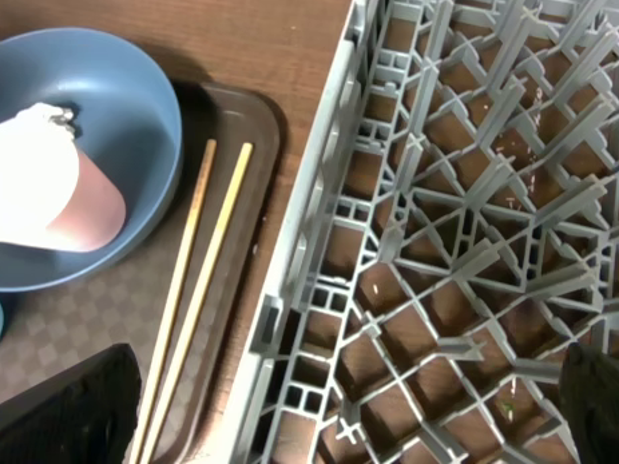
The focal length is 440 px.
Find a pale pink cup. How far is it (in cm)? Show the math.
Pixel: (34, 197)
Edge pixels: (30, 245), (46, 121)
Size in the image = √((46 - 30)² + (245 - 121)²) = 125 px
Actual size ≈ 7.5 cm
Distance from the camera = focal length × actual size / size in the image = 440 × 7.5 / 125 = 26.4 cm
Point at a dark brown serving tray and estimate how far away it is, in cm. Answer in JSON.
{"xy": [82, 316], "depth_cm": 31.6}
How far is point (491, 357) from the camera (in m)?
0.298
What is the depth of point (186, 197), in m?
0.340
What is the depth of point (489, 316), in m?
0.288
